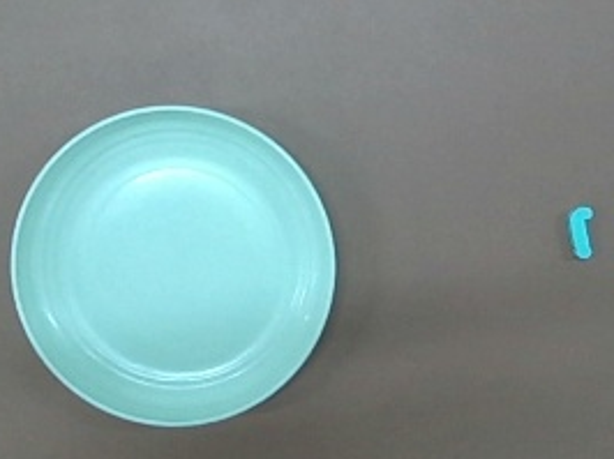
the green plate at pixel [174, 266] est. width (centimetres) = 19.7
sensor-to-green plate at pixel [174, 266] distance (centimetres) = 56.3
